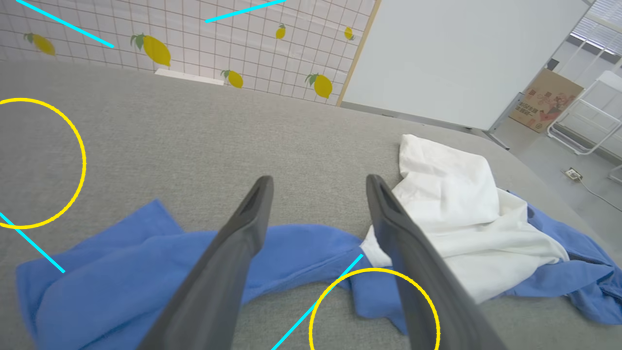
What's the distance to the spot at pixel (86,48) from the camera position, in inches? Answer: 28.8 inches.
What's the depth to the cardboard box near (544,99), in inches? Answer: 86.3 inches.
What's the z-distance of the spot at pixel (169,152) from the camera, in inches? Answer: 9.8 inches.
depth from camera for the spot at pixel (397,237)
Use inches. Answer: 3.1 inches.
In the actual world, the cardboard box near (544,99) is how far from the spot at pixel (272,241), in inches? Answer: 122.8 inches.
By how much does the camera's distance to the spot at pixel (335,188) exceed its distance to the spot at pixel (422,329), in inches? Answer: 8.7 inches.
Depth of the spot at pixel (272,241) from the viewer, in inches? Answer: 7.1 inches.
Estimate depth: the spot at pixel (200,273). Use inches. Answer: 2.5 inches.
